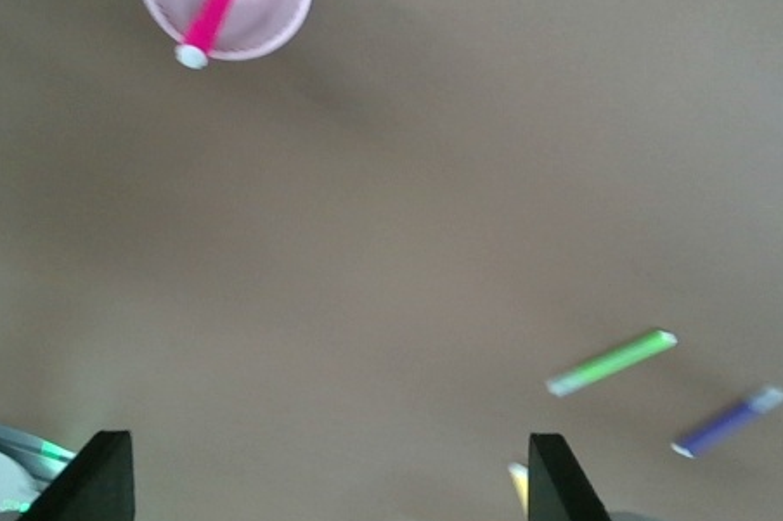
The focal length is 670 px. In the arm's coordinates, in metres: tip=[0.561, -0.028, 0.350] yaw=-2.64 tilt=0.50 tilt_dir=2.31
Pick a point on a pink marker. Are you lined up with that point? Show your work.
Pink marker: pixel (200, 40)
Where the gripper would land: (292, 5)
Gap right in the image ≈ -0.052 m
Gap up in the image ≈ 0.015 m (measured in the arm's xy plane; from this camera angle, the point appears below the landing spot)
Image right, in the arm's axes = (cos(yaw), sin(yaw)) = (cos(-2.64), sin(-2.64)) = (-0.877, -0.481)
Image up, in the arm's axes = (-sin(yaw), cos(yaw)) = (0.481, -0.877)
Move = gap right * image right + gap up * image up = -0.052 * (-0.877, -0.481) + 0.015 * (0.481, -0.877) = (0.053, 0.012) m
Target = tip + move = (0.561, -0.028) + (0.053, 0.012) = (0.614, -0.016) m
Length of the move = sqrt(0.053^2 + 0.012^2) = 0.054 m
Lined up (within 0.02 m)? 0.054 >= 0.02, so no
